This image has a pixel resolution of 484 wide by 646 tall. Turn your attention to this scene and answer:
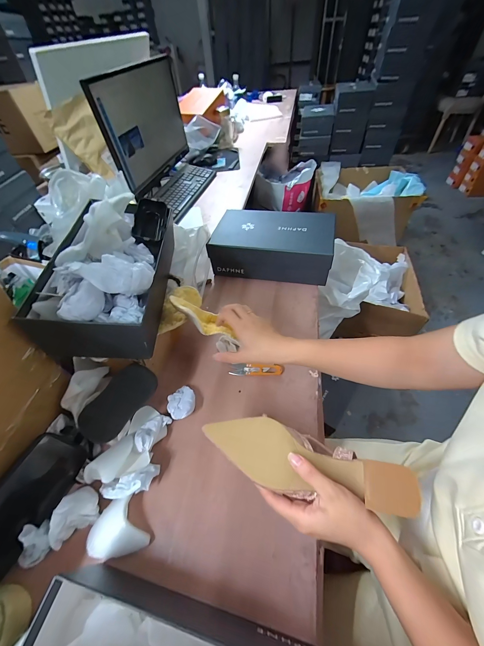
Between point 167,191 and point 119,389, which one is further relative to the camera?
point 167,191

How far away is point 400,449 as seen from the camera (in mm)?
440

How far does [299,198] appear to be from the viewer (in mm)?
1362

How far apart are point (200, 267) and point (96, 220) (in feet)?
1.060

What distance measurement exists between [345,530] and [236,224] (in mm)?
619

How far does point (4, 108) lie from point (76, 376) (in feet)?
6.726

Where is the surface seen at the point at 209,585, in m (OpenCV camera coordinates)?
(-0.040, 0.318, 0.299)

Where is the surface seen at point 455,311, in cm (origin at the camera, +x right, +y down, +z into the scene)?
(117.0, -6.5, 135.3)

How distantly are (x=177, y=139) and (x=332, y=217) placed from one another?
33.29 inches

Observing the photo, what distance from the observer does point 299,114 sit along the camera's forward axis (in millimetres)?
2111

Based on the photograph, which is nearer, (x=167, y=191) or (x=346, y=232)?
(x=167, y=191)

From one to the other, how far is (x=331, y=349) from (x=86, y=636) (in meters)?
0.430

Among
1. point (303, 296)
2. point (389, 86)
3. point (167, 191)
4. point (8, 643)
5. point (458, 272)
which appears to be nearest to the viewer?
point (8, 643)

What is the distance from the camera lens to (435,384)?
34.4cm

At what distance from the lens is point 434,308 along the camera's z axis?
4.540 ft

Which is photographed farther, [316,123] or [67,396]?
[316,123]

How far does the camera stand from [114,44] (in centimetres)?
86.7

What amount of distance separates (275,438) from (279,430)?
10 millimetres

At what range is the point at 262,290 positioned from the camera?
0.624 meters

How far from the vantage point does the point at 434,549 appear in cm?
29.8

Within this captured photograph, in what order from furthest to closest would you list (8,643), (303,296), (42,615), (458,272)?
(458,272) > (303,296) > (8,643) > (42,615)

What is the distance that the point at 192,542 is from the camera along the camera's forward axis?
0.325 meters

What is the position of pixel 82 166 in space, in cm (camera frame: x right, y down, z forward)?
(-54.4, -53.3, 84.1)
